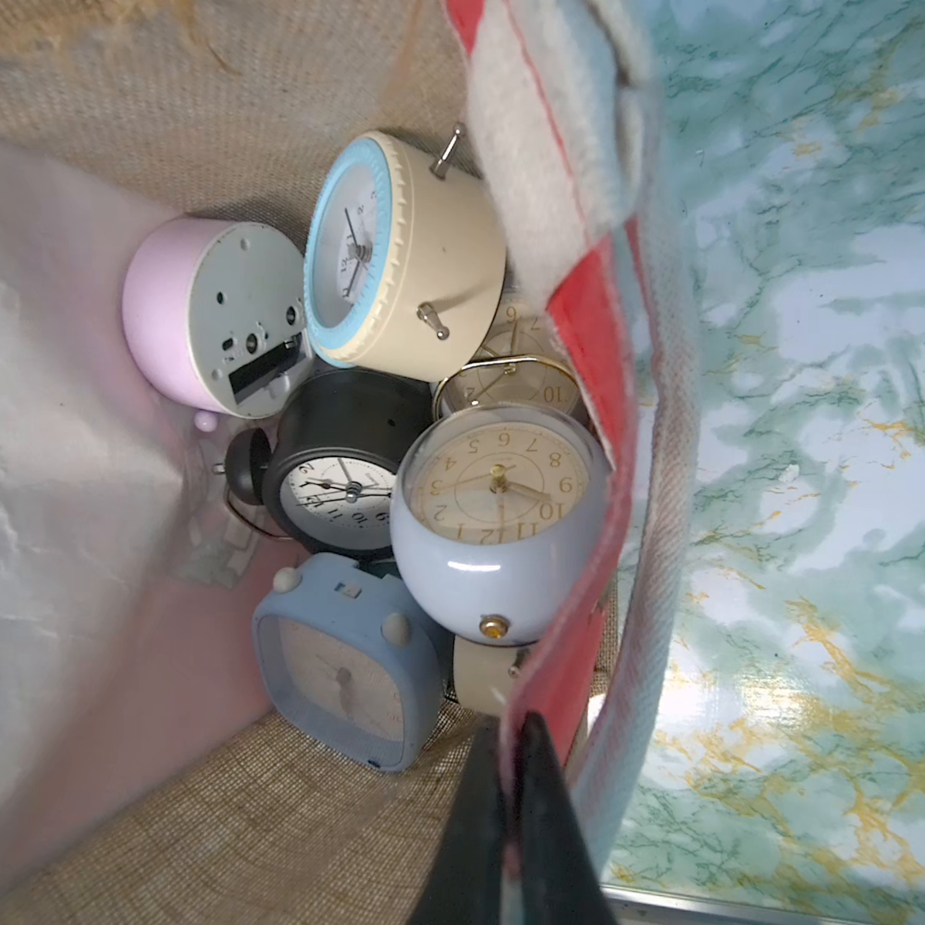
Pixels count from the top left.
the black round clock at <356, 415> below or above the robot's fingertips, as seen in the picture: above
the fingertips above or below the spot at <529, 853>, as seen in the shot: above
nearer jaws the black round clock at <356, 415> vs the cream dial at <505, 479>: the cream dial
